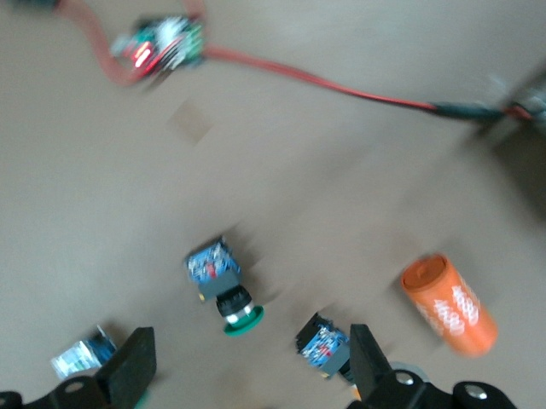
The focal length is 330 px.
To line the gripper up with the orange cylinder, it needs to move 14.2 cm right.
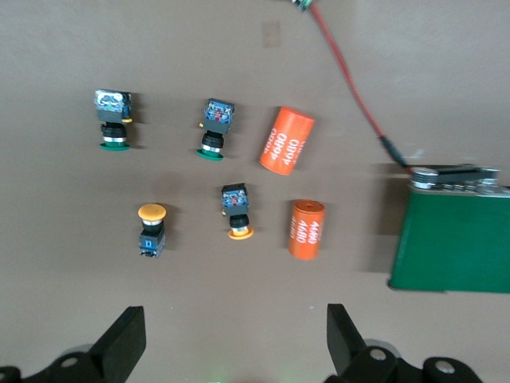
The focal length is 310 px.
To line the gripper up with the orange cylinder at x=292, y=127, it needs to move 5.4 cm right.
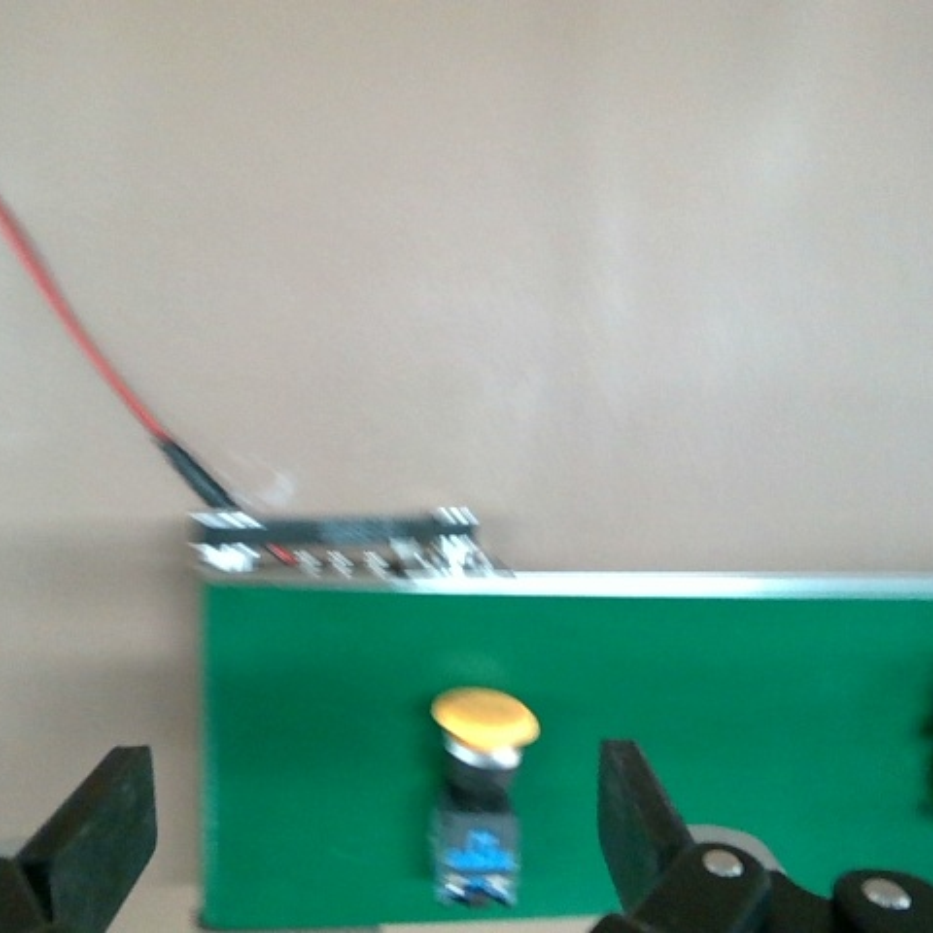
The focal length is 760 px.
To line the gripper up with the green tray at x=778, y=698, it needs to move 16.7 cm right.
